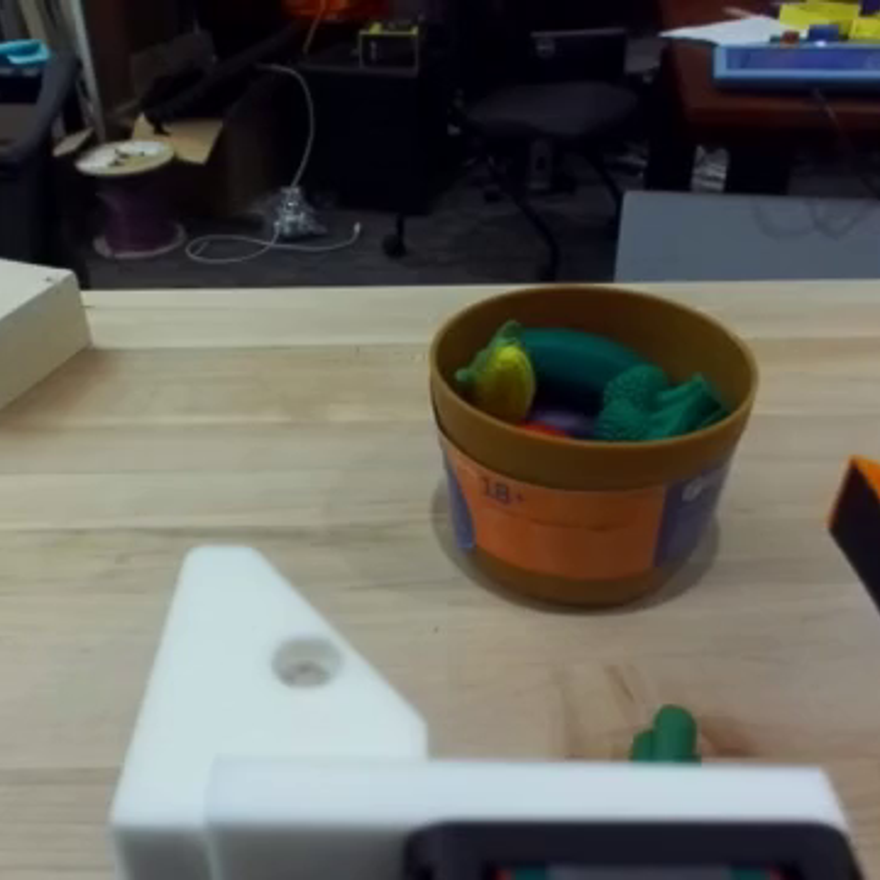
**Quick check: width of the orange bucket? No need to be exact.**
Around 0.12 meters, I'd say.

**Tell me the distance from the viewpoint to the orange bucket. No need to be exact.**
Somewhere near 0.35 meters.

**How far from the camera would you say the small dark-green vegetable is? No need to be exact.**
Approximately 0.32 meters.

